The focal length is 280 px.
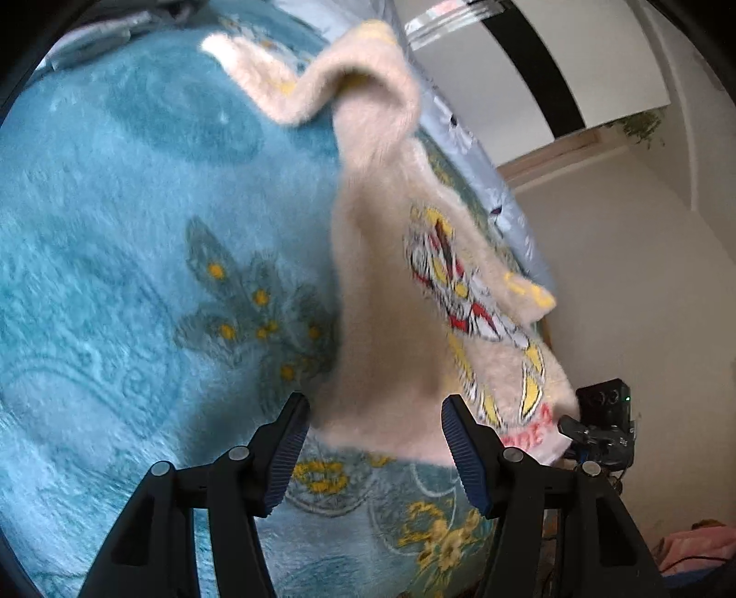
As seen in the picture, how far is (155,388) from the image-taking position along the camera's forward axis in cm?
7.6

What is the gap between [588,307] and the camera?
1870mm

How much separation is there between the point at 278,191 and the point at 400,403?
13.8 cm

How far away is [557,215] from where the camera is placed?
2400mm

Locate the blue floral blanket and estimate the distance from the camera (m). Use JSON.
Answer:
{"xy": [138, 230], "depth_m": 0.081}

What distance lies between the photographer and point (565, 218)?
2.298 m

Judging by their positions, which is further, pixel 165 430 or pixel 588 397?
pixel 588 397

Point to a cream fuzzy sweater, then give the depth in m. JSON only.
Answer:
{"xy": [382, 295], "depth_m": 0.164}

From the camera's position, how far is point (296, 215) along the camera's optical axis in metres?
0.152

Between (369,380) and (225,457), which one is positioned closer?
(225,457)

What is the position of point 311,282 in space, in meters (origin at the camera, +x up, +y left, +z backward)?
(0.022, 0.031, -0.147)

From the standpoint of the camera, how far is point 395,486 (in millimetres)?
148

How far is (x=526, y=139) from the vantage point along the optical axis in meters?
1.350

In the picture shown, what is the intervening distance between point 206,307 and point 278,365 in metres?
0.040

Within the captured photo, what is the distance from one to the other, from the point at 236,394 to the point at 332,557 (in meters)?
0.091

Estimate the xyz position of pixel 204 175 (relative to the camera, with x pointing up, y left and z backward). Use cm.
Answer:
(7.4, 8.4, -11.0)

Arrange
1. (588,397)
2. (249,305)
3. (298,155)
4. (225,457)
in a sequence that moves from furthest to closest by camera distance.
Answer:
(588,397), (298,155), (249,305), (225,457)

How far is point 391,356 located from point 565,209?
10.652 ft

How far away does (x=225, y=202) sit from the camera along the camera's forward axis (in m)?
0.118
